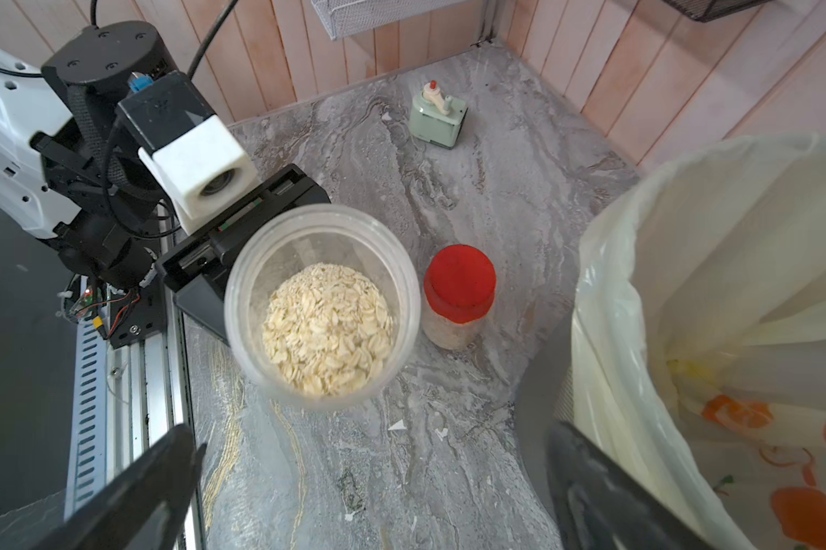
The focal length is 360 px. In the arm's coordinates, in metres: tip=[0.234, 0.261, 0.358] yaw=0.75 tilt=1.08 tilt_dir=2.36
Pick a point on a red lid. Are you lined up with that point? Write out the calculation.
Red lid: at (462, 275)
Going straight down, the gripper lands at: (396, 498)
Gap right in the image ≈ 0.071 m
Gap up in the image ≈ 0.165 m
Image right, in the arm's axes = (cos(yaw), sin(yaw)) = (cos(0.75), sin(0.75)) = (0.732, 0.682)
Image up, in the arm's axes = (-sin(yaw), cos(yaw)) = (-0.682, 0.732)
Move = gap right · image right + gap up · image up = 0.071 · (0.732, 0.682) + 0.165 · (-0.682, 0.732) = (-0.061, 0.169) m
New position = tip + move = (0.234, 0.261) + (-0.061, 0.169) = (0.173, 0.430) m
Distance to move = √((-0.061)² + 0.169²) = 0.180 m
Lined up (within 0.02 m)? 0.180 ≥ 0.02, so no
